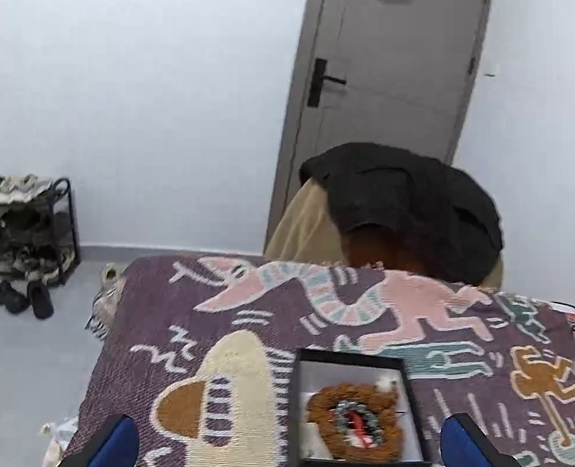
**For the point at column 38, row 430 and the point at column 516, row 276, which is farther from the camera? Answer in a sentence.**
Between the point at column 38, row 430 and the point at column 516, row 276, the more distant from the lens is the point at column 516, row 276.

**Find the distance between the point at column 369, row 242 and the camera. Answer in a sentence.**
In camera coordinates, the point at column 369, row 242 has a depth of 73.9 cm.

**Based on this photo, what's the distance between the point at column 516, row 276 and the point at column 38, row 430? Answer in a sentence.**
Going straight from the point at column 516, row 276 to the point at column 38, row 430 covers 184.3 cm.

**please estimate depth for the point at column 305, row 35
Answer in a sentence.**
Measured from the camera, the point at column 305, row 35 is 144.3 cm away.

**Could you work out the distance between the point at column 369, row 242 and the point at column 224, row 89? Answer in a sentence.**
A straight line from the point at column 369, row 242 to the point at column 224, row 89 would be 112.9 cm long.

